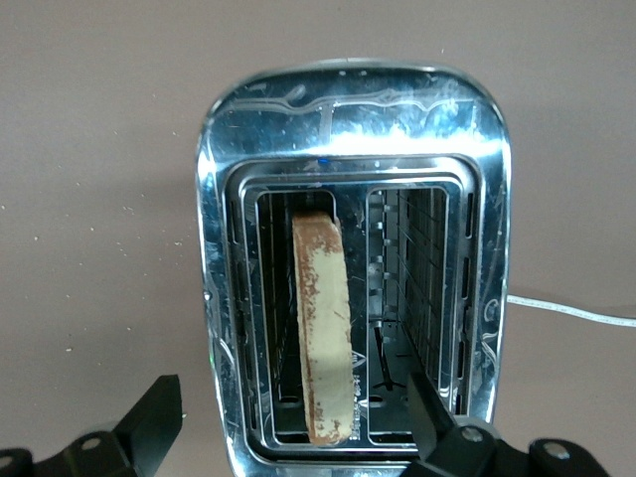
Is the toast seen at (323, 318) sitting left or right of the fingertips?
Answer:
right
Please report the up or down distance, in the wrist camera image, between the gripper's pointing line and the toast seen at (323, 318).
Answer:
up by 3.2cm
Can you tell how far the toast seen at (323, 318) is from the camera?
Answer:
roughly 14.7cm
